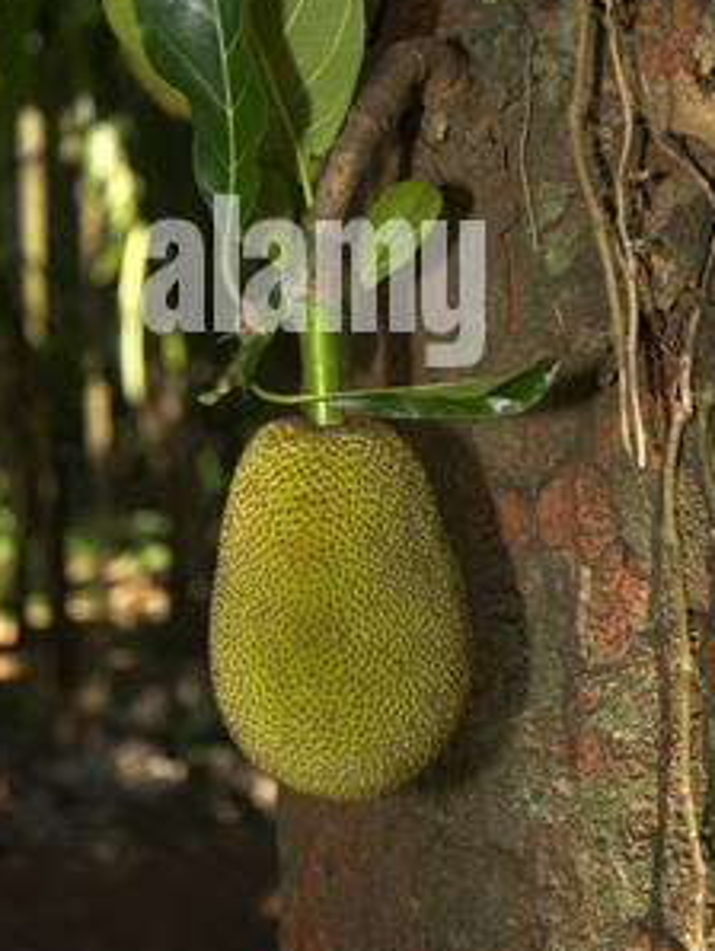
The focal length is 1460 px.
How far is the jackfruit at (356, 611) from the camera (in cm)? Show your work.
Edges: (339, 424), (339, 801)
Real span ≈ 12.2 cm
Apparent span = 801 - 424 = 377 px
Depth = focal length · real span / apparent span = 1460 · 12.2 / 377 = 47.2 cm
